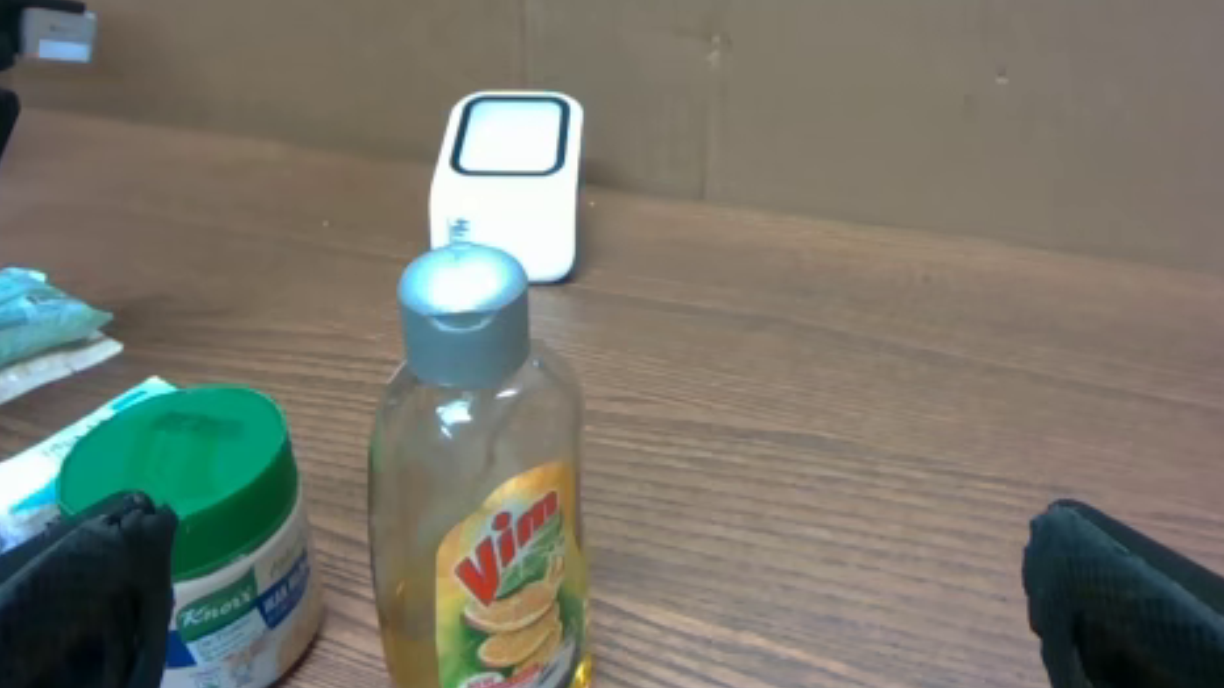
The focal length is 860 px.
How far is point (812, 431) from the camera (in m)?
0.402
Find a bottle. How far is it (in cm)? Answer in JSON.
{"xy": [479, 560], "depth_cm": 21.3}
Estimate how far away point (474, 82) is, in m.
0.688
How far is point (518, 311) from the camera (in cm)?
20.3
